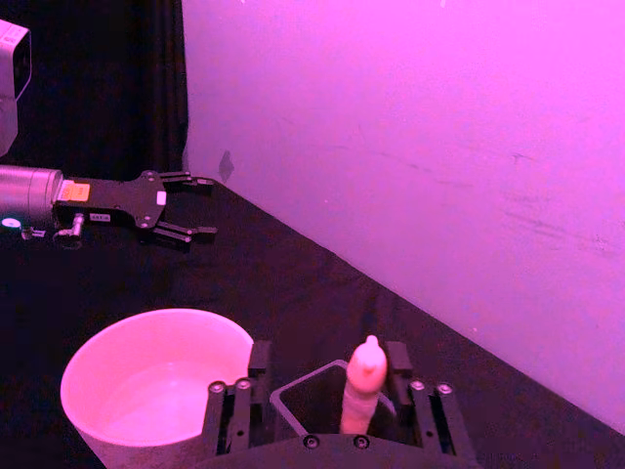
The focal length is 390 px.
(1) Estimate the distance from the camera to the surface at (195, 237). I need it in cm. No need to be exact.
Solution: 39 centimetres.
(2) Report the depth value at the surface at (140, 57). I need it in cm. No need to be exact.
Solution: 91 centimetres.
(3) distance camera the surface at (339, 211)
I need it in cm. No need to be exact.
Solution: 61 centimetres.
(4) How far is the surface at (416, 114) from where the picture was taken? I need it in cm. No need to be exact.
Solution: 47 centimetres.
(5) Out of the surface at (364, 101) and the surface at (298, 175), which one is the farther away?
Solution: The surface at (298, 175).
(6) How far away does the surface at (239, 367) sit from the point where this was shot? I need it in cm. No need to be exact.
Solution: 31 centimetres.
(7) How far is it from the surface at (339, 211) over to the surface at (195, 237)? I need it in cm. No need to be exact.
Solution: 28 centimetres.
